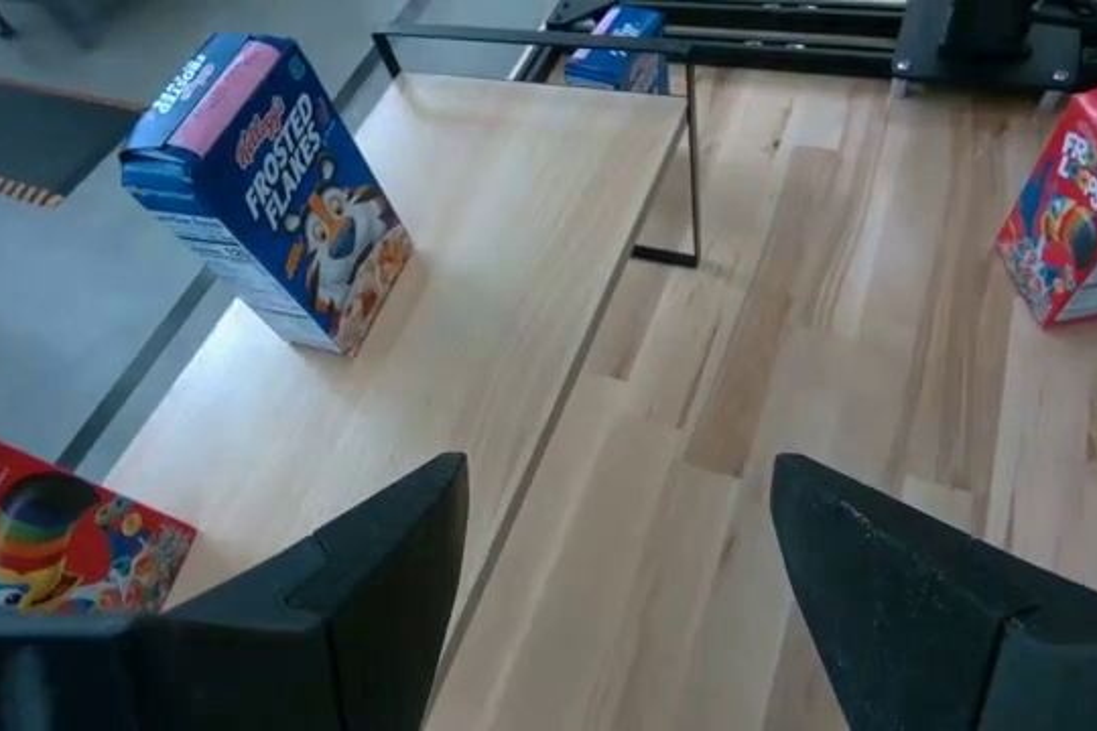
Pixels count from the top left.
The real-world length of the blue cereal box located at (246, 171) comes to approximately 12.4 cm.
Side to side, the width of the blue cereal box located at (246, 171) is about 8.0 cm.
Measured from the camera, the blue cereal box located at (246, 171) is 23.7 cm away.
